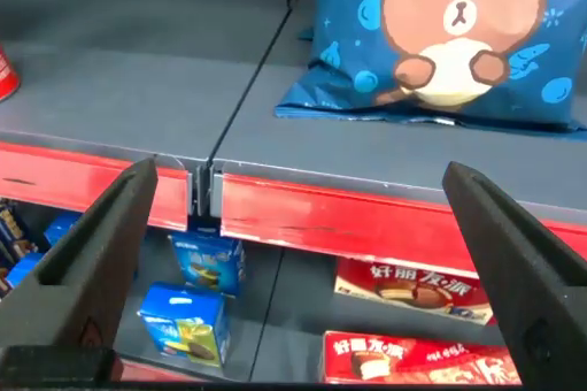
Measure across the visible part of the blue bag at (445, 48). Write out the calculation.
True span ≈ 17.2 cm
Edge pixels: (313, 43), (582, 55)
Apparent span = sqrt((582 - 313)^2 + (55 - 43)^2) = 269 px
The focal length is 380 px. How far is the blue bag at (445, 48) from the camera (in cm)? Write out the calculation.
Distance from the camera = focal length * true span / apparent span = 380 * 17.2 / 269 = 24.3 cm
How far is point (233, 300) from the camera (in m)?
0.61
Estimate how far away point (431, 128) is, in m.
0.27
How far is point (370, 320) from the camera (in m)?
0.59
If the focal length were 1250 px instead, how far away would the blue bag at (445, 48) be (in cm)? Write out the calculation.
Distance from the camera = focal length * true span / apparent span = 1250 * 17.2 / 269 = 79.9 cm
